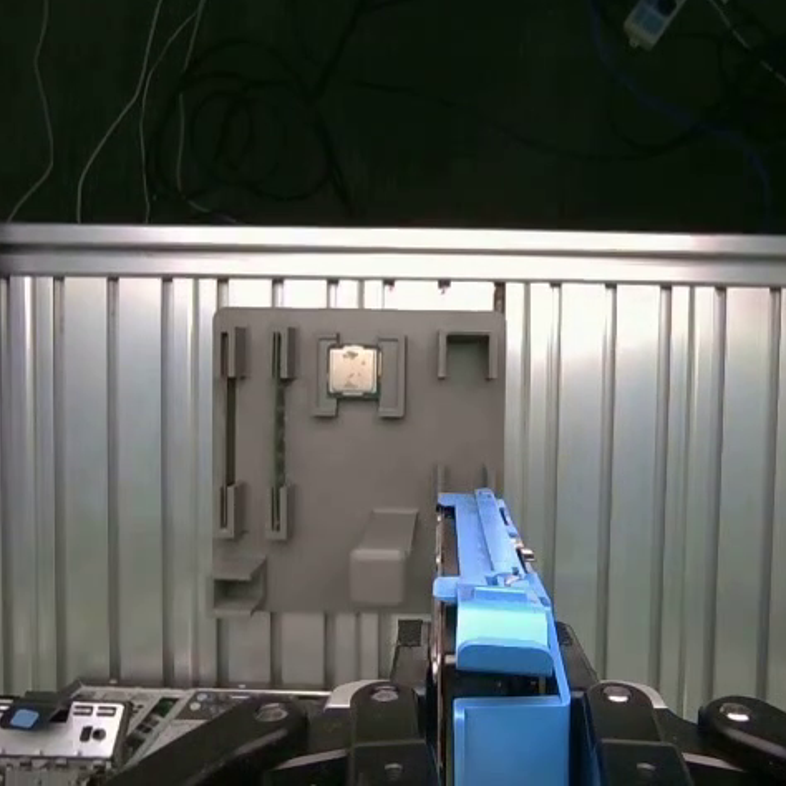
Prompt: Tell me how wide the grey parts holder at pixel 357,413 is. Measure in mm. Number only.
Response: 204

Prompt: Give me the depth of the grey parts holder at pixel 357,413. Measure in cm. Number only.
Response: 46.7

